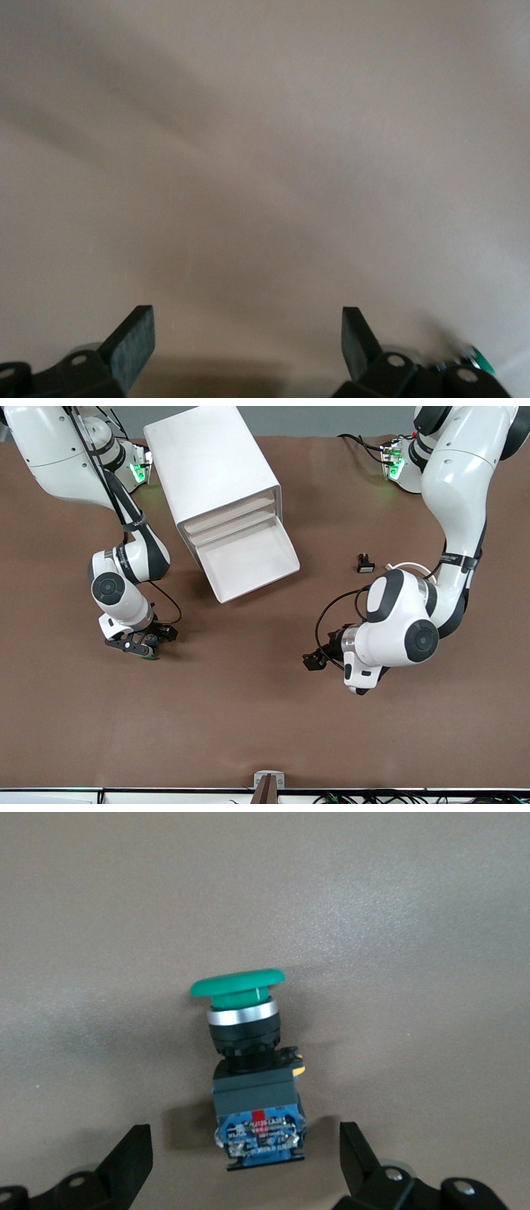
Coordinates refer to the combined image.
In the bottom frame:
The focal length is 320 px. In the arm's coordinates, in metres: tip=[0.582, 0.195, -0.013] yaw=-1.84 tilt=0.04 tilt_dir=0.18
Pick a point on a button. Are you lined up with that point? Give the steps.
Button: at (249, 1070)
Going straight down, the gripper lands at: (245, 1129)
Offset right in the image ≈ 0.004 m
Offset up in the image ≈ 0.038 m
Image right, in the arm's axes = (cos(yaw), sin(yaw)) = (cos(-1.84), sin(-1.84)) = (-0.266, -0.964)
Image up, in the arm's axes = (-sin(yaw), cos(yaw)) = (0.964, -0.266)
Move = offset right × image right + offset up × image up = 0.004 × (-0.266, -0.964) + 0.038 × (0.964, -0.266) = (0.036, -0.014) m
Goal = tip + move = (0.582, 0.195) + (0.036, -0.014) = (0.618, 0.181) m
Distance to move = √(0.036² + (-0.014)²) = 0.039 m
Lined up (within 0.02 m)? 0.039 ≥ 0.02, so no
